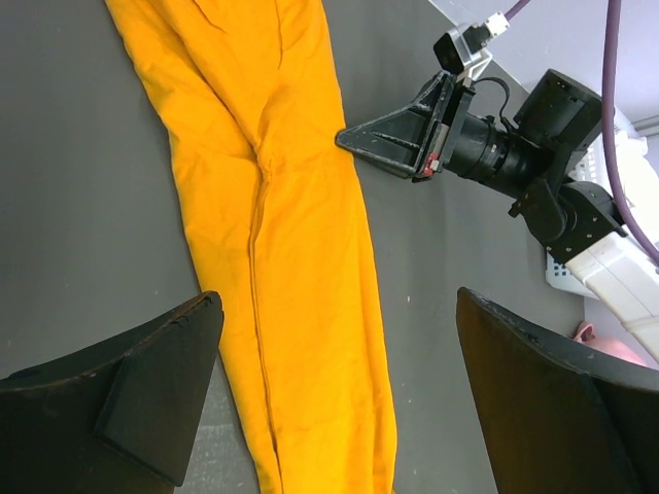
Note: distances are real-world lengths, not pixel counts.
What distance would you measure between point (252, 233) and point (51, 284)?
0.13m

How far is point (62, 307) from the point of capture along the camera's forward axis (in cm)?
23.7

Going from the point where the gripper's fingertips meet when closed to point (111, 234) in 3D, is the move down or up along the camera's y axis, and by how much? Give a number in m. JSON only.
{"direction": "up", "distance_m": 0.028}

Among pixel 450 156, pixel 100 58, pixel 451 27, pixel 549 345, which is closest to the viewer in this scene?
pixel 549 345

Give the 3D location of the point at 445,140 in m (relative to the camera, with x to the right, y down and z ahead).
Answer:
(0.101, -0.098, 0.368)

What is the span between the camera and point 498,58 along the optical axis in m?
0.63

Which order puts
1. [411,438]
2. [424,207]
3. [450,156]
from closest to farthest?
[450,156], [411,438], [424,207]

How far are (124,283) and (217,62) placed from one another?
0.17m

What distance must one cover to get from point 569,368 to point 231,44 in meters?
0.31

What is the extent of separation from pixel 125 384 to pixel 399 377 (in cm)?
36.4

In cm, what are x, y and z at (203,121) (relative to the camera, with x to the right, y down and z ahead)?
(-9.4, -9.0, 28.6)

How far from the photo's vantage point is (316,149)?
35.1 cm

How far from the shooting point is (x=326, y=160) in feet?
1.18

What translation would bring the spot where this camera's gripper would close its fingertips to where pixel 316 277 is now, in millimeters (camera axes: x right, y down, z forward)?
(-17, 6, 196)

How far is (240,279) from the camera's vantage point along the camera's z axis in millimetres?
305

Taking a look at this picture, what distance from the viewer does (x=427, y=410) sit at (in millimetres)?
436

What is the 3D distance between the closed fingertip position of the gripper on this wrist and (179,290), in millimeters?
173

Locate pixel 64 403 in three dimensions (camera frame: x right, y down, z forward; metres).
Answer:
(-0.044, 0.025, 0.065)

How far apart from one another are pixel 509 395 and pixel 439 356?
0.38 metres

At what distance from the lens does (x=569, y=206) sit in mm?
361

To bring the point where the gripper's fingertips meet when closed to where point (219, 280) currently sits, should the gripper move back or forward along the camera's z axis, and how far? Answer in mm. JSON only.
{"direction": "forward", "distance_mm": 147}

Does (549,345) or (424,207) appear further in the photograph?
(424,207)

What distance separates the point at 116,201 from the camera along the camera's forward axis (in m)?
0.26

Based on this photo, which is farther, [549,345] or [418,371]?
[418,371]

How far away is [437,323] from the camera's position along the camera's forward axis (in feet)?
1.52

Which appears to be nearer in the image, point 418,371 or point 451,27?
point 418,371

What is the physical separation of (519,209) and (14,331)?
1.323ft
